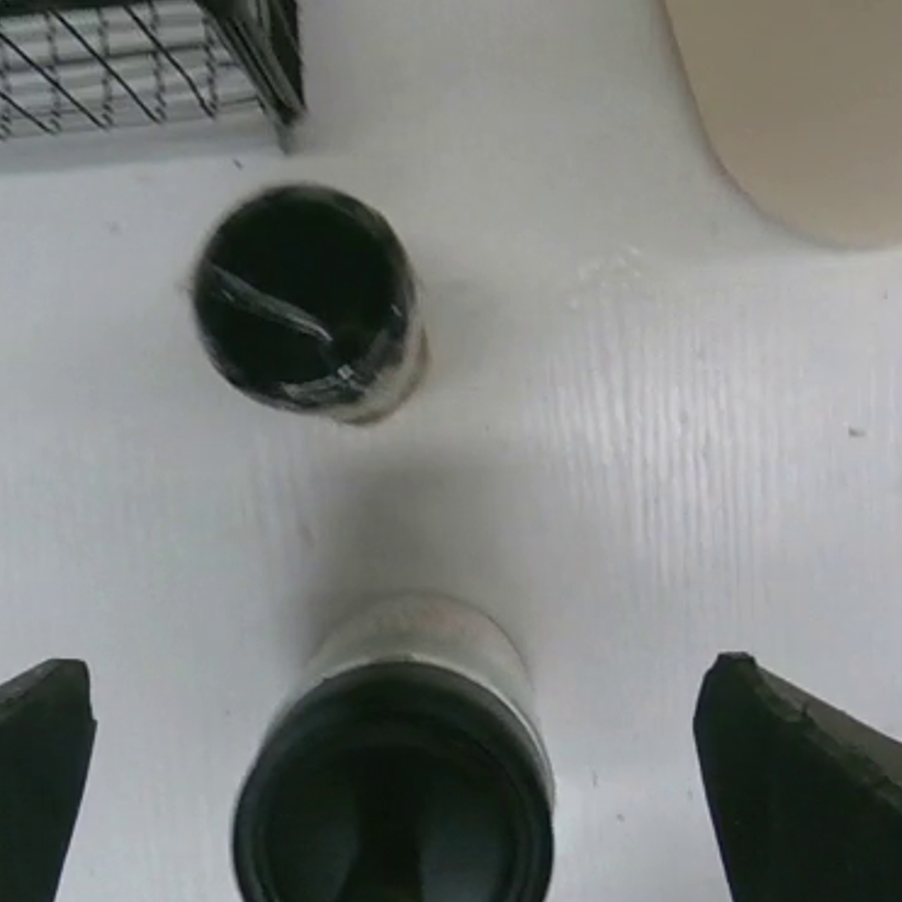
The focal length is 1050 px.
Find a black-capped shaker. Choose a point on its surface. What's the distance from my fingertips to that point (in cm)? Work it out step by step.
Where the fingertips would meet: pixel (393, 677), depth ≈ 14.9 cm
Black-capped shaker: pixel (392, 837), depth ≈ 18.5 cm
Ahead = object depth - fingertip depth = 18.5 - 14.9 = 3.6 cm
Right of the fingertips ≈ -0.1 cm
Down from the fingertips ≈ 3.3 cm
Distance = √(ahead² + right² + down²) = √(3.6² + (-0.1)² + 3.3²) = 4.9 cm
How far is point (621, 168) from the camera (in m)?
0.285
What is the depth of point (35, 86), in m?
0.293
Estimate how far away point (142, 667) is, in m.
0.310
